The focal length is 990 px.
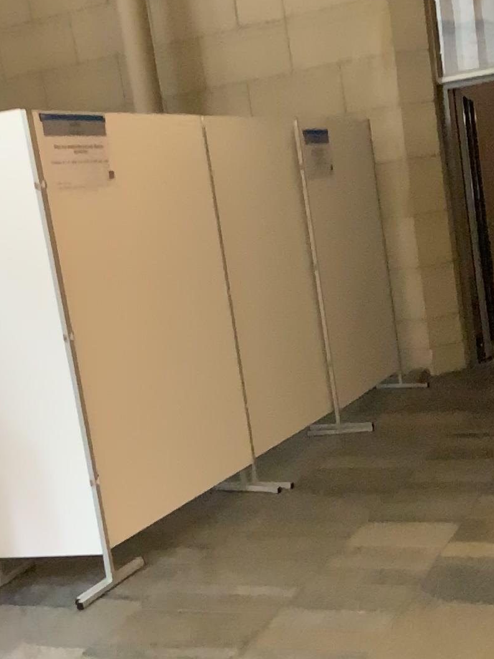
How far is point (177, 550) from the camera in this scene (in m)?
4.39

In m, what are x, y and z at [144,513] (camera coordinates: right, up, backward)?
(-0.45, -0.81, -4.39)

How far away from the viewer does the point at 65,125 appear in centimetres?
416

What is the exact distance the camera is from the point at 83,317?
4137mm

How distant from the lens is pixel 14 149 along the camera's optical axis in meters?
3.97

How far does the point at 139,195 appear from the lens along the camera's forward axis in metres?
4.50

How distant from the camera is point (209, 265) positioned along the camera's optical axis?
4909mm

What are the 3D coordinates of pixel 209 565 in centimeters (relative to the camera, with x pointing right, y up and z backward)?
(-15, -99, -416)

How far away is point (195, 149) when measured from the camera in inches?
191

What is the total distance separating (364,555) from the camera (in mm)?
3967

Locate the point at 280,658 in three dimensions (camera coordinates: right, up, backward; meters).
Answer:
(0.11, -1.07, -3.20)

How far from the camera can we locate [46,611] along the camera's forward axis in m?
3.94
